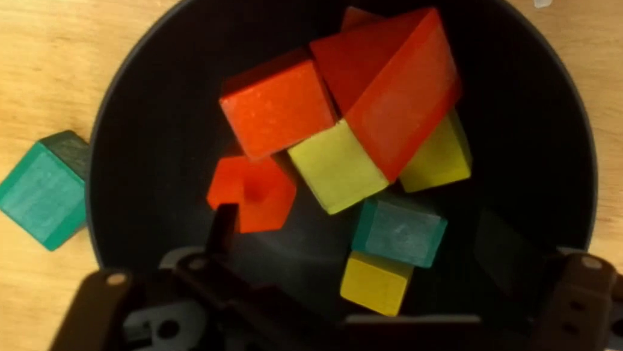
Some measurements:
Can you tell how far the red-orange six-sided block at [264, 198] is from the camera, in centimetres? 18.7
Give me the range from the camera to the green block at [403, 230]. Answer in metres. 0.188
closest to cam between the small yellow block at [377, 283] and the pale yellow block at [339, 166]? pale yellow block
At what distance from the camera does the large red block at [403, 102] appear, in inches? 6.1
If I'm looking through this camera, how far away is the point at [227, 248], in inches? 4.9
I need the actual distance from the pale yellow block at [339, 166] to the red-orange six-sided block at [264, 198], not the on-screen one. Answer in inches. 1.5
